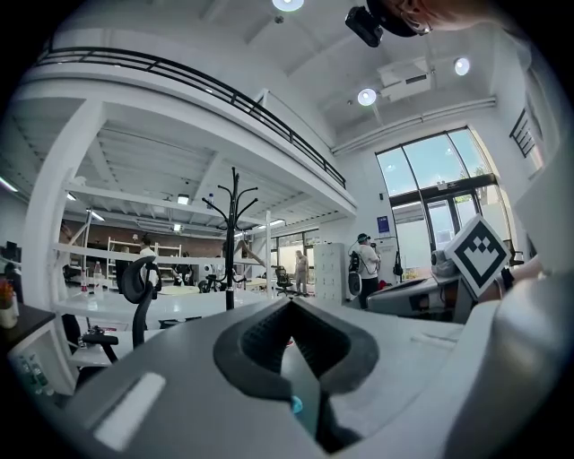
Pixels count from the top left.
Point to a rack. If something is missing from the image, reply "missing". Answer: 230,241
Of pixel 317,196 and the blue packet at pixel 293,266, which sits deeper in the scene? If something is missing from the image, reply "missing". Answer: missing
